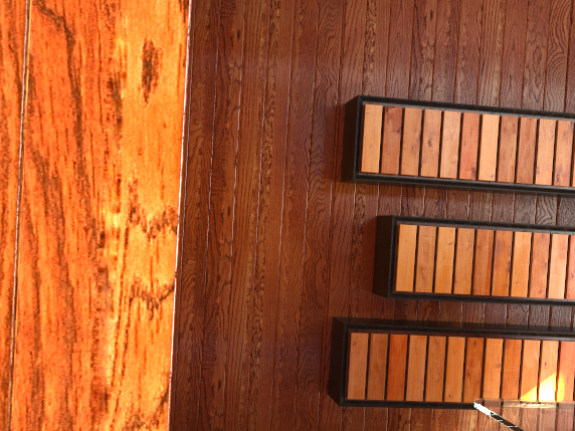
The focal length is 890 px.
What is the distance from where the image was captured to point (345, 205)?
4.42 metres

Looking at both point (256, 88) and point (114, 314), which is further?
point (256, 88)

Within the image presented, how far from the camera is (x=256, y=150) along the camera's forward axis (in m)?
4.36

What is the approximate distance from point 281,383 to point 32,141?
3620 mm

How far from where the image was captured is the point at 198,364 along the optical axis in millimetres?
4316

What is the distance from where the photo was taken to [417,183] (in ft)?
13.6

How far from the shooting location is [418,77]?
4475 millimetres

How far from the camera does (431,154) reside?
163 inches

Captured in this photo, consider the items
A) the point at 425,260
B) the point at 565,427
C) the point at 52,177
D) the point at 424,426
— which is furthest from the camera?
the point at 424,426

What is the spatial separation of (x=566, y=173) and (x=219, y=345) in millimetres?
1863

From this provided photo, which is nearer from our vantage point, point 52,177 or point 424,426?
point 52,177

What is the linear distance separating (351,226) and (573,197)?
3.73 ft

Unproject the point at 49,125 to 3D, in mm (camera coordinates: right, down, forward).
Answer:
(-229, -87, 873)

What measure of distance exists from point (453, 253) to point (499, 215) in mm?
478

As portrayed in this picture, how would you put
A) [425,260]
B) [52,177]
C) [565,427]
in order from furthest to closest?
[425,260] → [565,427] → [52,177]

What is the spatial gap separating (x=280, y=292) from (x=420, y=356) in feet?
2.47

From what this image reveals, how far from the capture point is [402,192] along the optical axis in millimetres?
4461

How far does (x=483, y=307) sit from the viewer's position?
451 cm

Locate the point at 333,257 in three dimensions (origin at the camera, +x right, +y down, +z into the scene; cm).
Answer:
(23, 21, 441)

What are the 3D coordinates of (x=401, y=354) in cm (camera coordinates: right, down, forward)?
(53, 65, 413)

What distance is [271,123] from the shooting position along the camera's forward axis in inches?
172

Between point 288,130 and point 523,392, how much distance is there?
1703mm

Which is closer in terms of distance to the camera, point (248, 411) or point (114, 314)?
point (114, 314)
